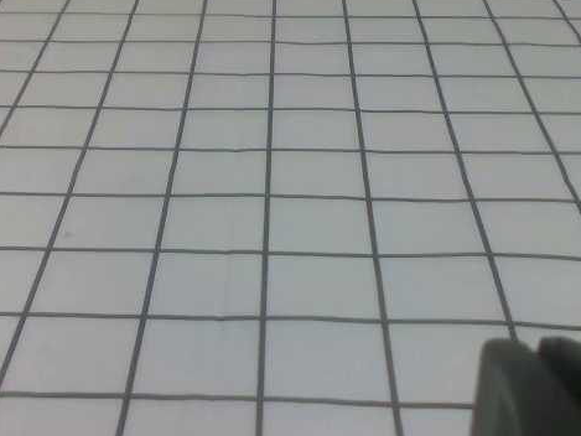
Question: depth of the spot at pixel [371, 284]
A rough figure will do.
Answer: roughly 32 centimetres

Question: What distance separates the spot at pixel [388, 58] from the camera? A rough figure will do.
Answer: roughly 48 centimetres

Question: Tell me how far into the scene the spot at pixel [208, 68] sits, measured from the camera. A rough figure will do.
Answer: roughly 46 centimetres

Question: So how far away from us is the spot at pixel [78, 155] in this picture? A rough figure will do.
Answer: roughly 39 centimetres

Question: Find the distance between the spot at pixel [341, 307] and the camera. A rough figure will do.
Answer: roughly 31 centimetres

